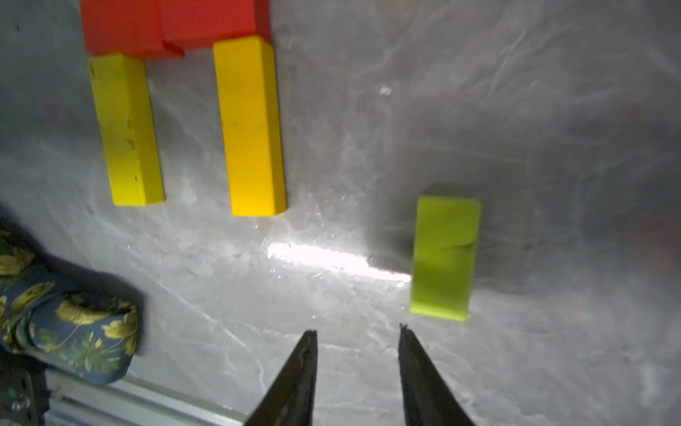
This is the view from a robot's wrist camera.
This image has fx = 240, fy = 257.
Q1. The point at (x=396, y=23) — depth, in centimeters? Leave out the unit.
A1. 12.2

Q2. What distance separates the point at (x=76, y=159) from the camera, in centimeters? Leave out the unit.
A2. 18.6

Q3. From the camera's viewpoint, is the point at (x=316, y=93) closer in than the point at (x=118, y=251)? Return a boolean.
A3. True

